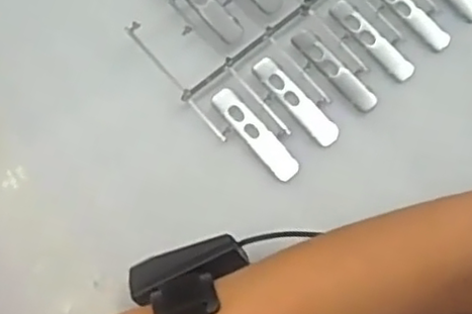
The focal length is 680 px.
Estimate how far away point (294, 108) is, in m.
0.475
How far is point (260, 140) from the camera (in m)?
0.467
